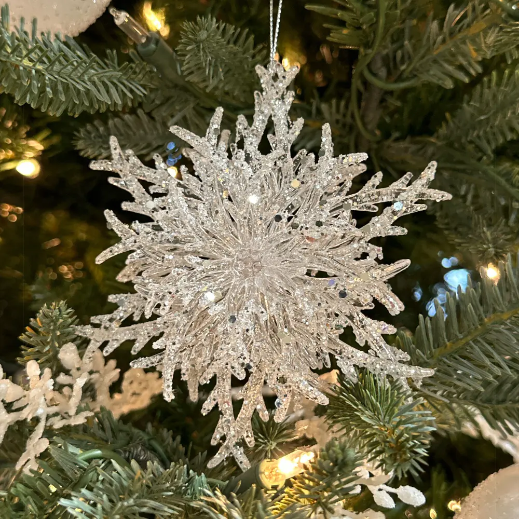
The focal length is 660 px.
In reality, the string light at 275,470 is 1.1 cm wide.
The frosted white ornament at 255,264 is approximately 14.5 cm in width.
